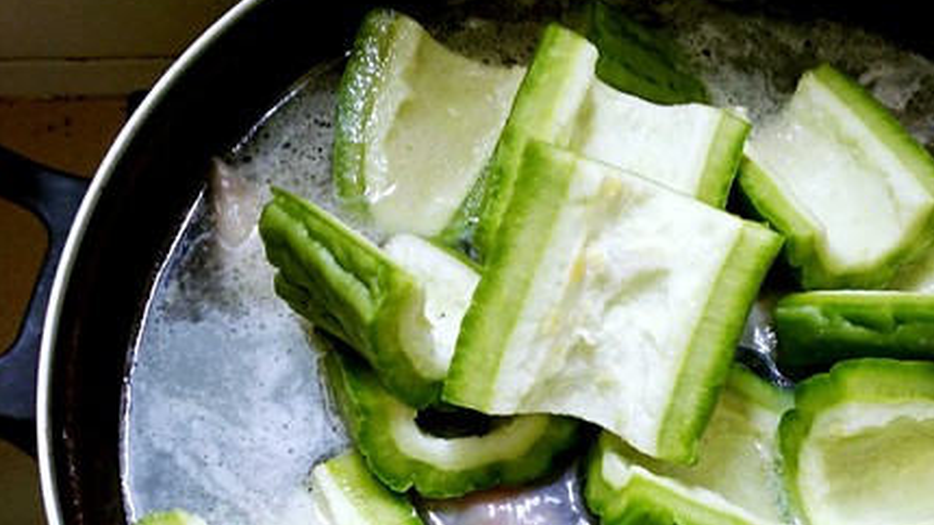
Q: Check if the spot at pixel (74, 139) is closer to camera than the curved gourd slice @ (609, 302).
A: No
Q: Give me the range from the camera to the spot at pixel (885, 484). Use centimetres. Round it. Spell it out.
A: Fifty-three centimetres
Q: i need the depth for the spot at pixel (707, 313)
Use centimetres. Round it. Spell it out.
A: Forty-nine centimetres
